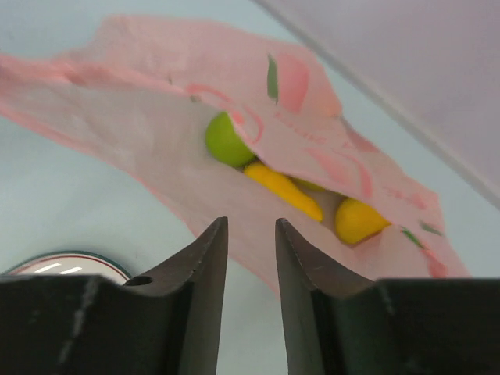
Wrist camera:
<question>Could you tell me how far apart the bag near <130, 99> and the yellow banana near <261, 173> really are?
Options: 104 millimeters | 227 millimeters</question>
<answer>227 millimeters</answer>
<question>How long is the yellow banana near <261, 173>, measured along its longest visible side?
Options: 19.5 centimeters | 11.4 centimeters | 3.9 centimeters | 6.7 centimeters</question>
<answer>11.4 centimeters</answer>
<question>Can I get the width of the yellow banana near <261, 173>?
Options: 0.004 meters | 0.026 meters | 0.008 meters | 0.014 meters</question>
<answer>0.026 meters</answer>
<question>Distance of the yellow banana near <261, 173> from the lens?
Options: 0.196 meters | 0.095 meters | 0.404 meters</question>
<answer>0.404 meters</answer>
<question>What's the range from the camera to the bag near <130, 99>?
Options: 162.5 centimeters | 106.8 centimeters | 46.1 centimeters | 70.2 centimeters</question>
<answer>46.1 centimeters</answer>
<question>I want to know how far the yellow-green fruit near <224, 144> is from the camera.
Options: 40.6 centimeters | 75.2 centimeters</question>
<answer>40.6 centimeters</answer>
